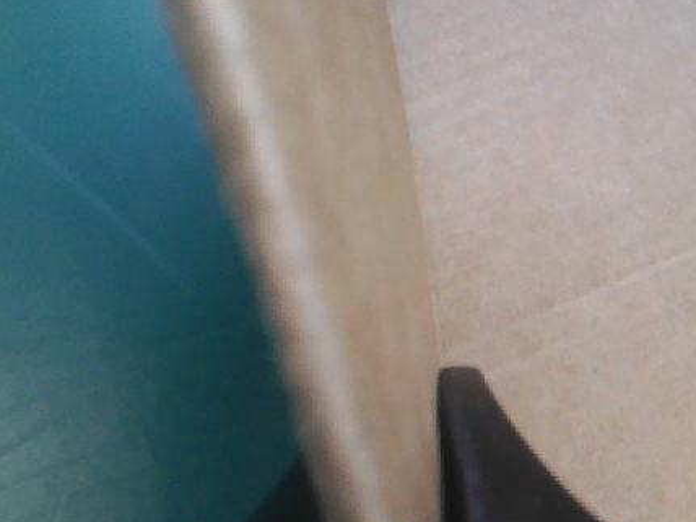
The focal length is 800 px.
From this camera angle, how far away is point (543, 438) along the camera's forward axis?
197mm

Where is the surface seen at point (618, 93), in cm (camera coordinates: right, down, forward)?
(6.8, -4.2, 19.7)

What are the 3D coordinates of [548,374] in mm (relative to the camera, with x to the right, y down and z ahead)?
(50, 28, 198)

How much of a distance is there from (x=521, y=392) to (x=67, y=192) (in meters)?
0.120

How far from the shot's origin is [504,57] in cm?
19.6

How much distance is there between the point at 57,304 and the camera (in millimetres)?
201

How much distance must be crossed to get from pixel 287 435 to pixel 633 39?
0.434ft

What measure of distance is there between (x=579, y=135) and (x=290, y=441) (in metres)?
0.106

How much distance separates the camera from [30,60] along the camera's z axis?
194mm

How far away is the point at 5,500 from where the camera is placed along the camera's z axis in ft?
0.679

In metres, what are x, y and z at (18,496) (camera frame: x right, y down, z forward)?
(-0.079, 0.057, 0.207)

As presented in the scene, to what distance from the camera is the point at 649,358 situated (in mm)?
201

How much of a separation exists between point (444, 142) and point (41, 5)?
0.100 meters

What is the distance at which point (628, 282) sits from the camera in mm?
201

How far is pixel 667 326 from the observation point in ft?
0.662

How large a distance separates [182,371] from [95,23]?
86mm

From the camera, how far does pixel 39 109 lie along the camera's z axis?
0.196 m

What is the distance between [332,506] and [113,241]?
13.5 centimetres
